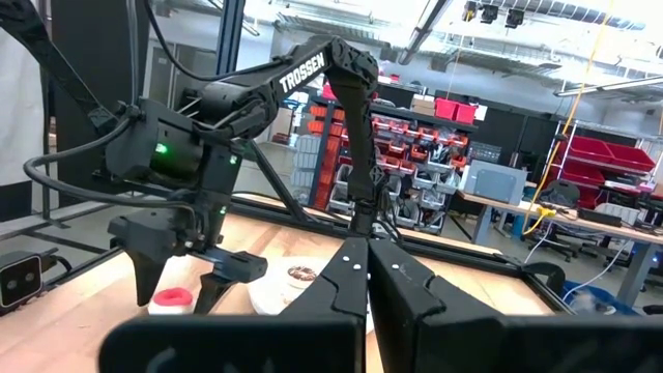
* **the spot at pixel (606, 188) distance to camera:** 3.41 m
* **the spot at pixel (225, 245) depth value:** 0.60 m
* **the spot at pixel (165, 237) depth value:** 0.32 m
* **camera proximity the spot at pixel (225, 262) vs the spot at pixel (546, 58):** the spot at pixel (225, 262)
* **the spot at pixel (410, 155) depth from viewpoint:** 2.39 m
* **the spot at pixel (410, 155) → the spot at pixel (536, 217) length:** 0.90 m
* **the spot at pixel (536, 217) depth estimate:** 2.16 m
